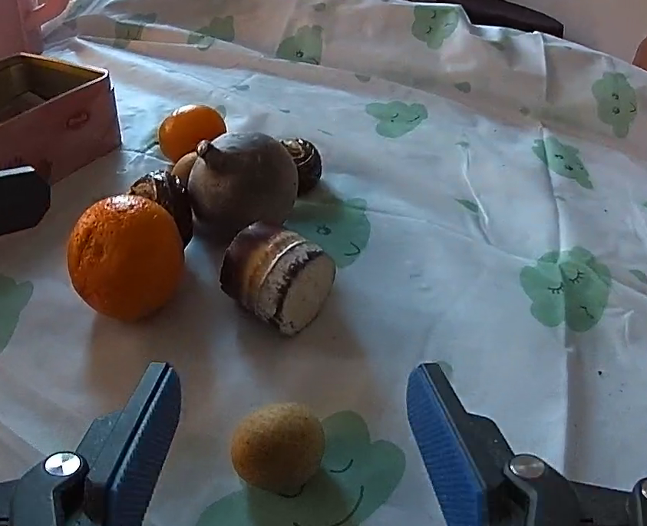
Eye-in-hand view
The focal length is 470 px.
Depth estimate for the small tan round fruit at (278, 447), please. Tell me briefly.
Somewhere near 11.8 cm.
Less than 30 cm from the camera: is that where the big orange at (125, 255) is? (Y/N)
Y
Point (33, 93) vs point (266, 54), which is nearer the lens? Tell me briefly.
It's point (33, 93).
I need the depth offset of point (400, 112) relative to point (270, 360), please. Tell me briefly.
Something like 16.4 cm.
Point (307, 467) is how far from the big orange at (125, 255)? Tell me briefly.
Looks like 9.0 cm.
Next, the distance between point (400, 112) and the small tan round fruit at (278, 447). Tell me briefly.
Straight line: 27.0 cm.
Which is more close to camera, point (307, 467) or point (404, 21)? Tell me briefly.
Point (307, 467), by the look of it.
